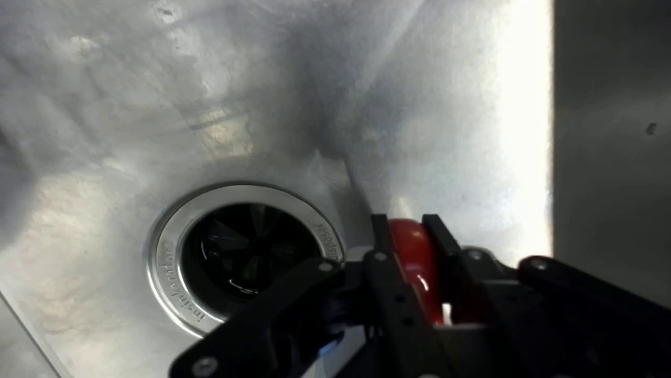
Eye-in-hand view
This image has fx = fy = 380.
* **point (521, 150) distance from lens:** 21.0 centimetres
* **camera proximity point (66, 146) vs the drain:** point (66, 146)
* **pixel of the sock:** not in this picture
